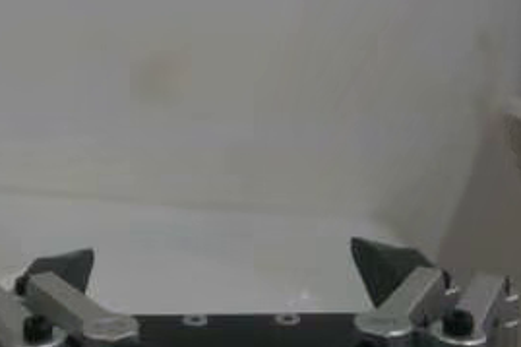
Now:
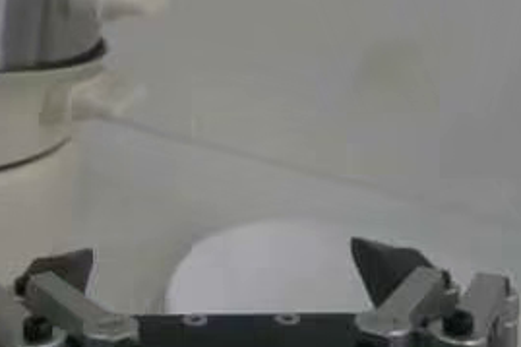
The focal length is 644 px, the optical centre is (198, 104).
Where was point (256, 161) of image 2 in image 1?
[44, 196]
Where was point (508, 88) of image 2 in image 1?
[273, 86]
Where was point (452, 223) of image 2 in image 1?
[240, 224]
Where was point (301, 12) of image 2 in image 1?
[65, 38]
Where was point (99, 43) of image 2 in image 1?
out of view
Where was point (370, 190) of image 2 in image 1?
[163, 205]
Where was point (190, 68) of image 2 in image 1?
out of view
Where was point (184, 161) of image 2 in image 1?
out of view
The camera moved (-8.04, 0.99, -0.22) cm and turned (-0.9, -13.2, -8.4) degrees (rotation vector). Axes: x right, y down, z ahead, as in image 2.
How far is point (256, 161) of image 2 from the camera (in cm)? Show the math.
In image 1: (44, 196)
Lens distortion: small
Without the rotation = (44, 196) rotated by (0.9, 13.2, 8.4) degrees = (184, 171)
Disparity in x = 184 − 256 = -72 px
Pixels from centre = 184 − 198 = -14 px
Depth = (focal length × move right − pixels from centre × move ahead) / disparity = (644 × (-8.04) − (-14) × (-0.22)) / (-72) = (-5177.76 − 3.08) / (-72) = -5180.84 / (-72) = 72.0 cm
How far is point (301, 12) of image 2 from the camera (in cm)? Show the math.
In image 1: (65, 38)
Lens distortion: small
Without the rotation = (65, 38) rotated by (0.9, 13.2, 8.4) degrees = (226, 21)
Disparity in x = 226 − 301 = -75 px
Pixels from centre = 226 − 198 = 28 px
Depth = (focal length × move right − pixels from centre × move ahead) / disparity = (644 × (-8.04) − 28 × (-0.22)) / (-75) = (-5177.76 − (-6.16)) / (-75) = -5171.6 / (-75) = 69.0 cm
